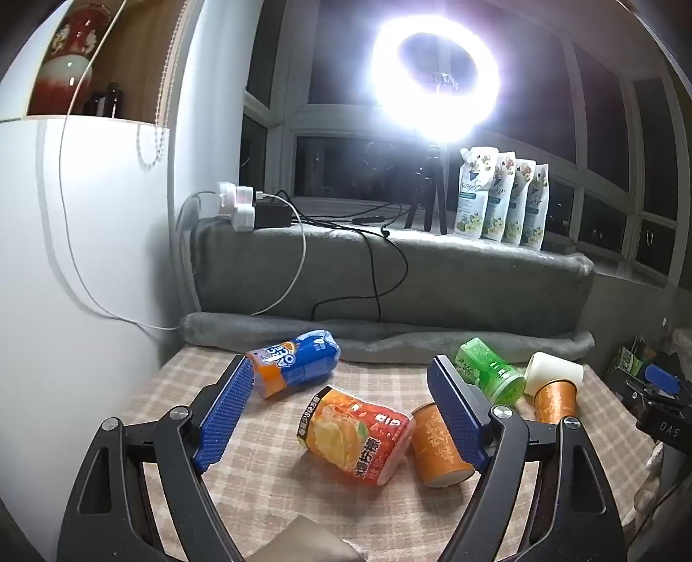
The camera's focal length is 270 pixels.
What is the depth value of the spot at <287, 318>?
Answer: Roughly 45.3 centimeters.
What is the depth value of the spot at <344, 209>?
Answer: Roughly 117.5 centimeters.
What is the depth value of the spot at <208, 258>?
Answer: Roughly 43.2 centimeters.
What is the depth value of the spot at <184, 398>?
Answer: Roughly 30.4 centimeters.
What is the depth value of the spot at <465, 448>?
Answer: Roughly 6.6 centimeters.
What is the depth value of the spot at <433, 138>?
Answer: Roughly 44.8 centimeters.
